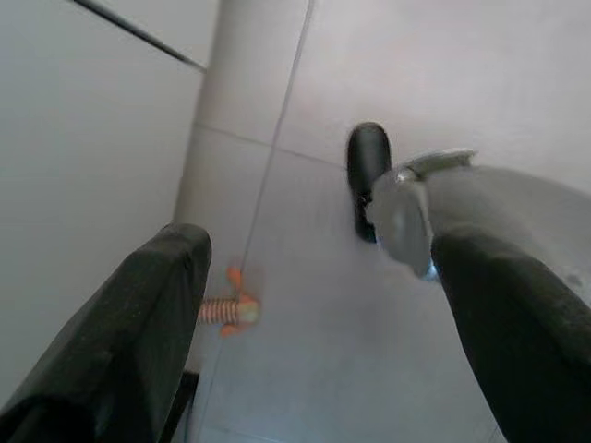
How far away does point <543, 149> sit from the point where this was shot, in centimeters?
58.3 centimeters.
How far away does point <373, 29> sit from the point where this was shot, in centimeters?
54.8 centimeters.
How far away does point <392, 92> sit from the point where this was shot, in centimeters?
57.0 centimeters.
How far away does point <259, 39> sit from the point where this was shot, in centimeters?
55.7 centimeters.
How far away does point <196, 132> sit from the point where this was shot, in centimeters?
59.4 centimeters.
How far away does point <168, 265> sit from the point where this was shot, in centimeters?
7.4 centimeters.
